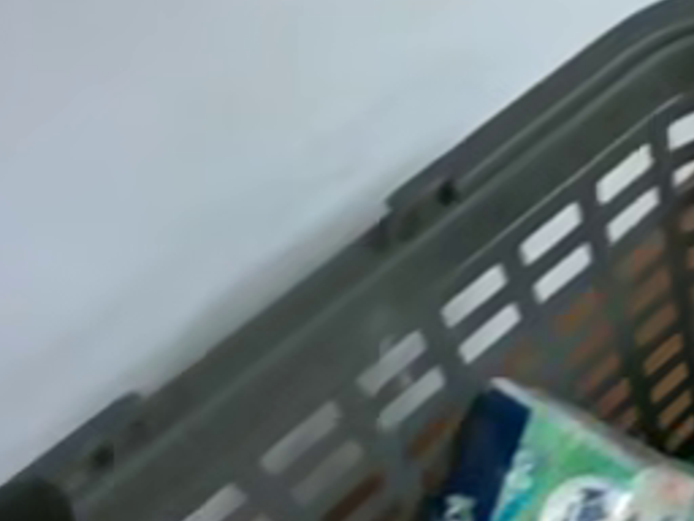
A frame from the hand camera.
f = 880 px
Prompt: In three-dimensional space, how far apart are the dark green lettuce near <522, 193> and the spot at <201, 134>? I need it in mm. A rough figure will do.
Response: I'd need a view that shows the dark green lettuce, and this one doesn't.

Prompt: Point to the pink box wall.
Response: I can't tell, because I don't see any pink box wall.

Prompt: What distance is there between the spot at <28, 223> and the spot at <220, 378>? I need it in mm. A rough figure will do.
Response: My estimate is 127 mm.

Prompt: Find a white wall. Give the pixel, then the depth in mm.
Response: <229, 77>, 369 mm

